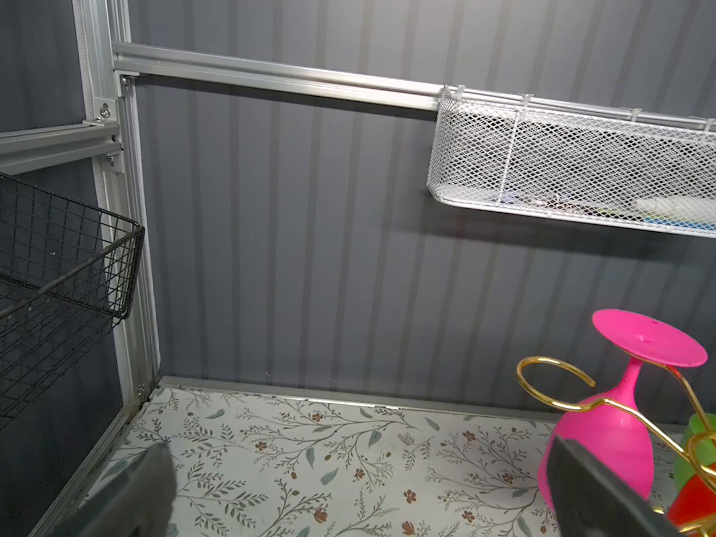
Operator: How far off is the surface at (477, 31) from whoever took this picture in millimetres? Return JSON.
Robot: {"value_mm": 467}
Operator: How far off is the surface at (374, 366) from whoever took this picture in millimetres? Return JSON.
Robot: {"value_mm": 672}
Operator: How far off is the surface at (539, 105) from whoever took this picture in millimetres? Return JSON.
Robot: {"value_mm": 472}
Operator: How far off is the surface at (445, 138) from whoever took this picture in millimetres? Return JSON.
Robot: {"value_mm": 425}
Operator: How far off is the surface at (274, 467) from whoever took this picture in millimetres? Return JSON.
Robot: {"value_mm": 530}
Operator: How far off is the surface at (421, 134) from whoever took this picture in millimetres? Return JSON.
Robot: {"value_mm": 520}
